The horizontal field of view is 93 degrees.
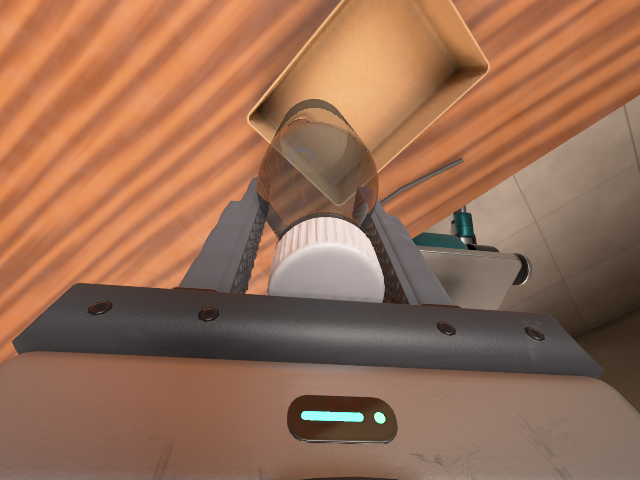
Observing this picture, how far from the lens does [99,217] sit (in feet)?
1.794

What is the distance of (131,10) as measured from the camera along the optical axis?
1.315ft

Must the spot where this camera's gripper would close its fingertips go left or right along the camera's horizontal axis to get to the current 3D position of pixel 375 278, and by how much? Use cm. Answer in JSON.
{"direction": "right", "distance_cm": 2.0}

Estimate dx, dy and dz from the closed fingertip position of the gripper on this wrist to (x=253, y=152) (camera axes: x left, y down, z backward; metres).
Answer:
(0.104, -0.116, -0.292)

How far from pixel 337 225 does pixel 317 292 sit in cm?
1.9

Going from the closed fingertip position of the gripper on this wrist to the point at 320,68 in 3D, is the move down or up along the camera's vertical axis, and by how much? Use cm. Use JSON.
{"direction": "up", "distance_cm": 22.0}

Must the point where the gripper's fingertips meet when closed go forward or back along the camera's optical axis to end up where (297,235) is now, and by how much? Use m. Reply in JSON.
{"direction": "back", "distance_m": 0.123}

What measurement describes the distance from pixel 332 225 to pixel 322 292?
19mm

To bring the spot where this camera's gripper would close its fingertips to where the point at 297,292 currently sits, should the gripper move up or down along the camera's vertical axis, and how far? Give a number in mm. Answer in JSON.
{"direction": "down", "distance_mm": 42}

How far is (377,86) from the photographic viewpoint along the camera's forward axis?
1.482ft

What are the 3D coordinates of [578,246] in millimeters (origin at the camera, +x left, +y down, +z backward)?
(-1290, 32, -1506)

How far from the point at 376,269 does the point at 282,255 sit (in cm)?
2.5

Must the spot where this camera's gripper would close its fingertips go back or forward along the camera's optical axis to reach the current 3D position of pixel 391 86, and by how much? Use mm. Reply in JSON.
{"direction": "forward", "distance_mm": 246}

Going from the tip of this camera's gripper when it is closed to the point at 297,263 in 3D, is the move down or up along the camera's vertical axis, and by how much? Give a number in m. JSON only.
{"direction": "down", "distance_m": 0.034}

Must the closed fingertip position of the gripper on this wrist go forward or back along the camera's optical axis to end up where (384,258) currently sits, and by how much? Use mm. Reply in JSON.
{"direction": "back", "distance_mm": 75}

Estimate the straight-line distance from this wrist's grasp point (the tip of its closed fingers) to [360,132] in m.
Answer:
0.321

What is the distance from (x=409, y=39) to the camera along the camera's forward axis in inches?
16.68

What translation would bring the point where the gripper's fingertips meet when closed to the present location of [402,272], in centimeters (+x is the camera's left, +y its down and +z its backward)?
(-3.7, 4.1, 8.9)

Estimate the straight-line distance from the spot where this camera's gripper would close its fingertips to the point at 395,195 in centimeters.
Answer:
36.2

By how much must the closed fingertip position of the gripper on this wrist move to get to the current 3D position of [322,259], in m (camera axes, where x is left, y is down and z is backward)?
(-0.006, 0.033, 0.130)
